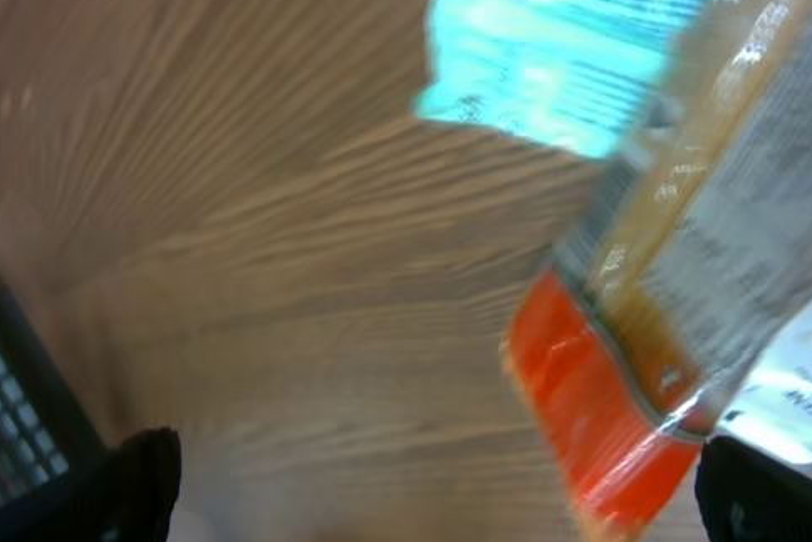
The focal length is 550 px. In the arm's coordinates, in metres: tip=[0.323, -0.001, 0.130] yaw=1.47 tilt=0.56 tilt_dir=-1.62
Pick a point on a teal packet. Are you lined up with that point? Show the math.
Teal packet: pixel (551, 34)
Where the gripper would land: (594, 273)
Offset right in the picture ~ -0.030 m
Offset up in the picture ~ 0.062 m
Picture right, in the arm's axes = (cos(yaw), sin(yaw)) = (cos(1.47), sin(1.47)) = (0.101, 0.995)
Picture up, in the arm's axes = (-sin(yaw), cos(yaw)) = (-0.995, 0.101)
Move = offset right * picture right + offset up * picture up = -0.030 * (0.101, 0.995) + 0.062 * (-0.995, 0.101) = (-0.065, -0.024) m
New position = tip + move = (0.323, -0.001) + (-0.065, -0.024) = (0.258, -0.025) m
Length of the move = sqrt((-0.065)**2 + (-0.024)**2) = 0.069 m
Lined up (within 0.02 m)? 0.069 >= 0.02, so no
